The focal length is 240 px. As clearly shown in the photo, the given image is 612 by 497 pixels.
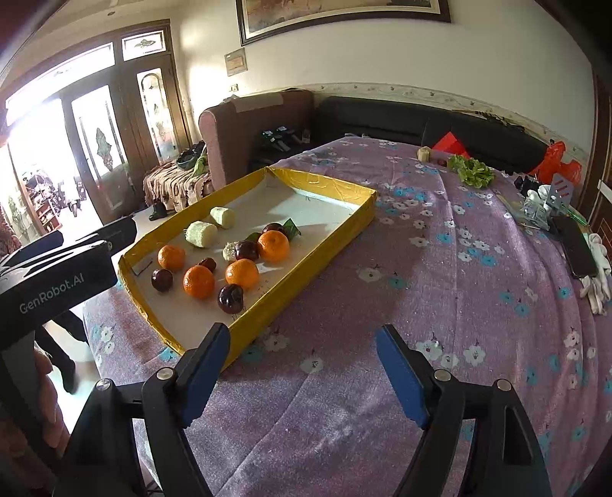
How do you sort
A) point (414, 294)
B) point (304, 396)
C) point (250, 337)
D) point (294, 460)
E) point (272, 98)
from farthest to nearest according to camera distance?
point (272, 98)
point (414, 294)
point (250, 337)
point (304, 396)
point (294, 460)

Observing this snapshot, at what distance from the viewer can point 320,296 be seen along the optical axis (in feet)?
0.787

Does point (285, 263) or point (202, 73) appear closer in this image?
point (285, 263)

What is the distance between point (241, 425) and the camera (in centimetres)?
14.4

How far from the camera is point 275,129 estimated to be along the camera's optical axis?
144.0 cm

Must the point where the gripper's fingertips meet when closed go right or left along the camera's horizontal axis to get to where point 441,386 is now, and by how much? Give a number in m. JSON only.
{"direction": "right", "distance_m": 0.048}

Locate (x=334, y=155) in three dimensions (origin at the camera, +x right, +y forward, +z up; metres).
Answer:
(0.084, 0.566, 0.283)

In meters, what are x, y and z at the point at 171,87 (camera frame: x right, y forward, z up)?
(-1.784, 2.138, 2.406)

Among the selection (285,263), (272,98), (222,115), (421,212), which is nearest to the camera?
(285,263)

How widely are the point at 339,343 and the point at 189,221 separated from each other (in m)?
0.292

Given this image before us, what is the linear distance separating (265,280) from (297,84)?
2.125 metres

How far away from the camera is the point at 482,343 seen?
0.170 m

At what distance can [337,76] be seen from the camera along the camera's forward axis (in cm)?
142.1

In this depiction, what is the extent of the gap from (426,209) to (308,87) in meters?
1.917

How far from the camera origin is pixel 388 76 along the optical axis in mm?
1215

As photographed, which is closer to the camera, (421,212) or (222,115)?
(421,212)

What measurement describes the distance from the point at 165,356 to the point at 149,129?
3324mm

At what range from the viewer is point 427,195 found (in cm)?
37.2

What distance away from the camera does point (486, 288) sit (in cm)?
21.7

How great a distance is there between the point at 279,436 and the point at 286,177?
0.395 meters

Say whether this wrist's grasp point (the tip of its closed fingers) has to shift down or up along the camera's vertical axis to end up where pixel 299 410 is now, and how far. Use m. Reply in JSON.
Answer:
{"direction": "down", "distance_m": 0.076}

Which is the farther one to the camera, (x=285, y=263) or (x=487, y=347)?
(x=285, y=263)

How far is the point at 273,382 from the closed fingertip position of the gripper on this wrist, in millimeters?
80

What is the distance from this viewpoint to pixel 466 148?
3.460 ft

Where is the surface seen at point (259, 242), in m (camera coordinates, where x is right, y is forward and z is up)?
(-0.050, 0.267, 0.025)

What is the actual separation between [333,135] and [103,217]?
2.844 m

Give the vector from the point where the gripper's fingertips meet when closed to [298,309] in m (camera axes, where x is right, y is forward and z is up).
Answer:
(-0.005, 0.100, -0.008)
